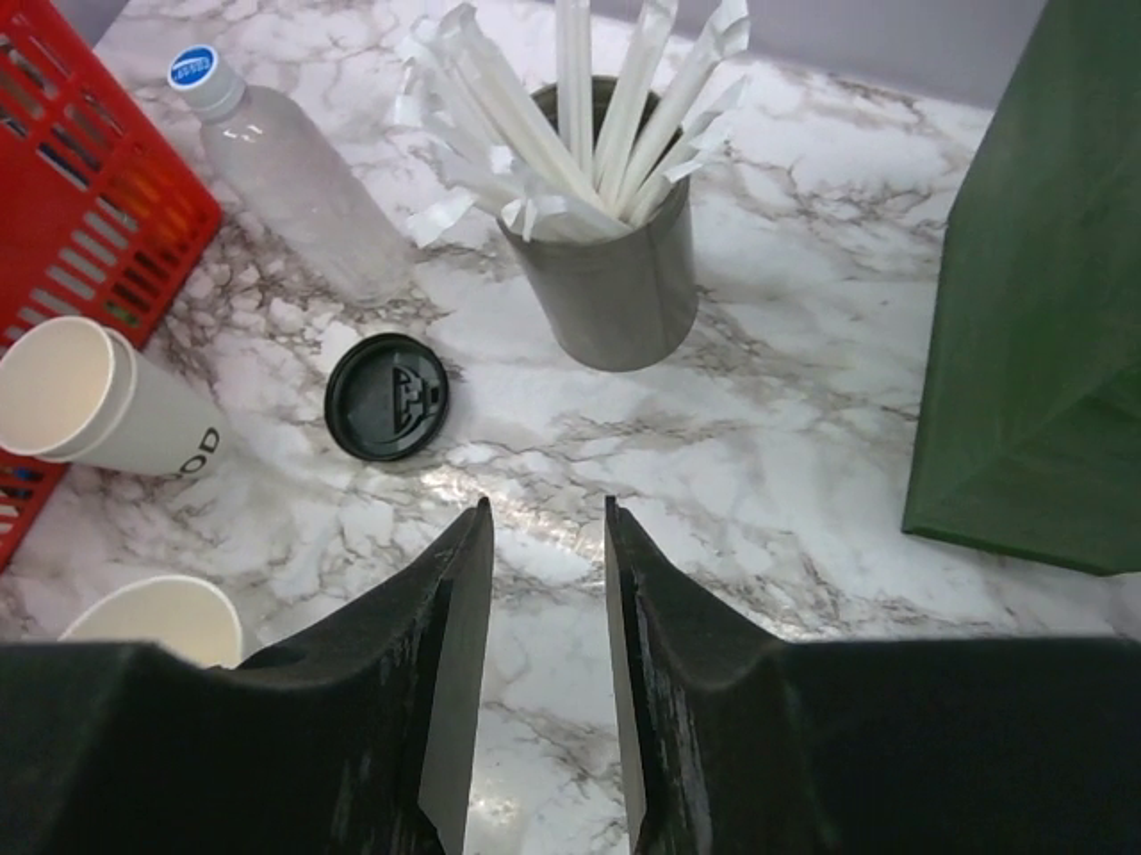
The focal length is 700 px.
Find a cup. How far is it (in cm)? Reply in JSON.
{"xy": [84, 399], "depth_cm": 43.8}
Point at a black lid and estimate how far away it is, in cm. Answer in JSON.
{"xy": [385, 396], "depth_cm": 49.9}
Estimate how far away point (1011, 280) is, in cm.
28.4
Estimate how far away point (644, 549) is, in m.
0.115
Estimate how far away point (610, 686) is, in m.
0.422
